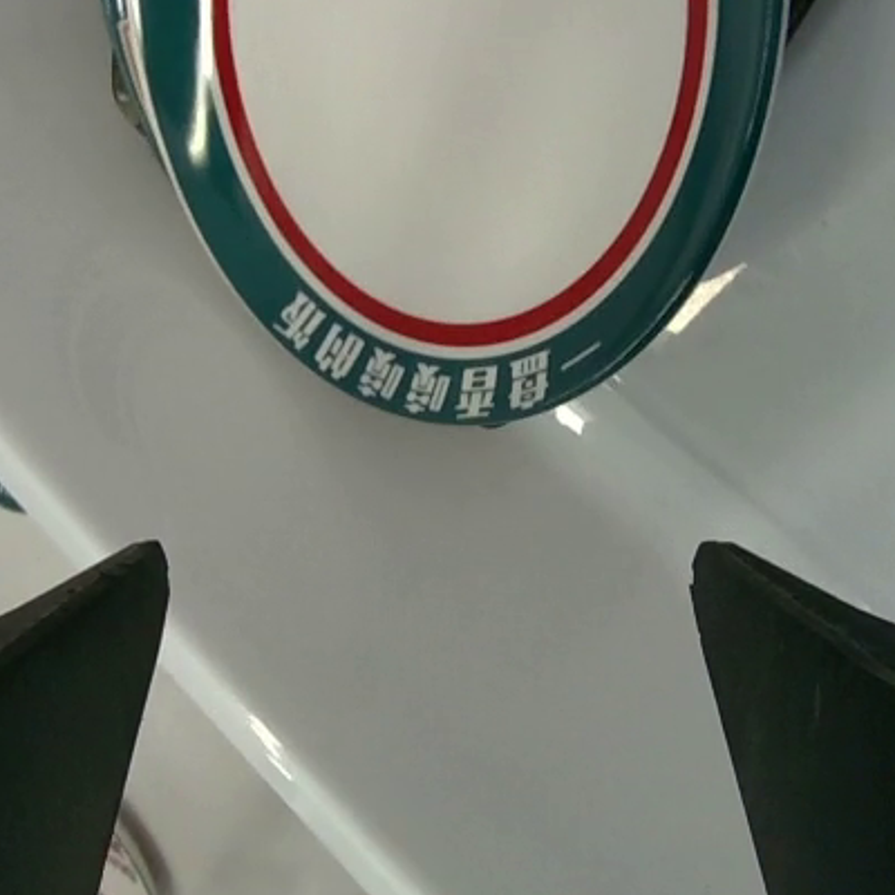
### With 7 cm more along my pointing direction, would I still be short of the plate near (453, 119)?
yes

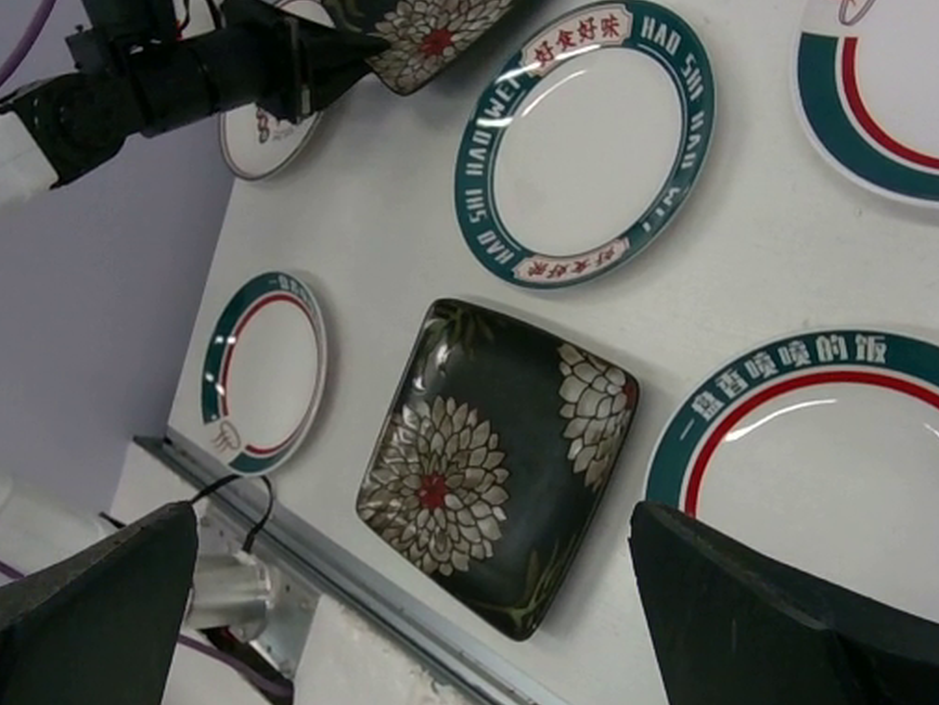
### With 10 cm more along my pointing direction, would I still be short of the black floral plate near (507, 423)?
yes

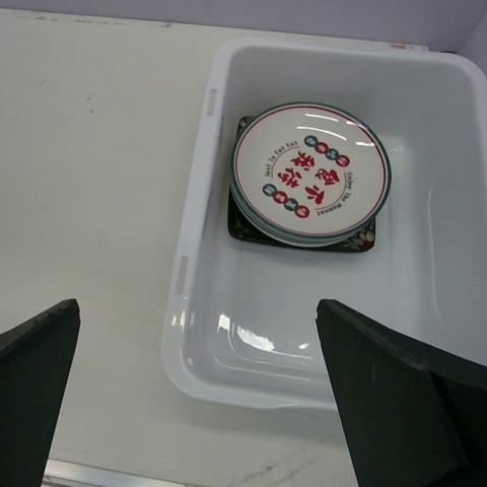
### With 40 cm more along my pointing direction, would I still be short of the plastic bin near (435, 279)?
no

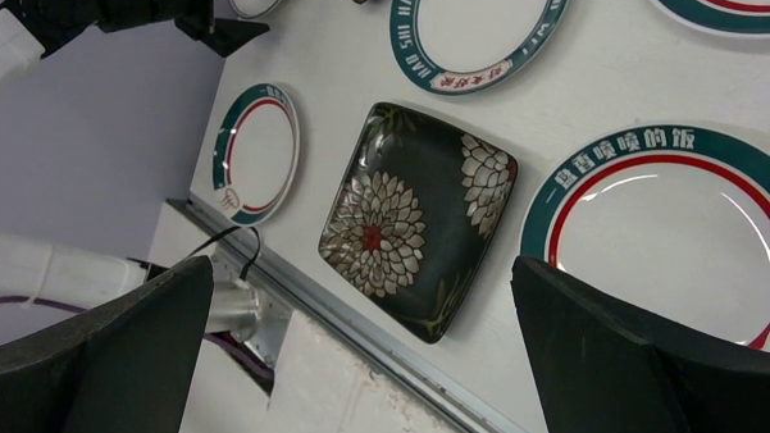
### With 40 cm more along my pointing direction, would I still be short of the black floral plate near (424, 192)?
no

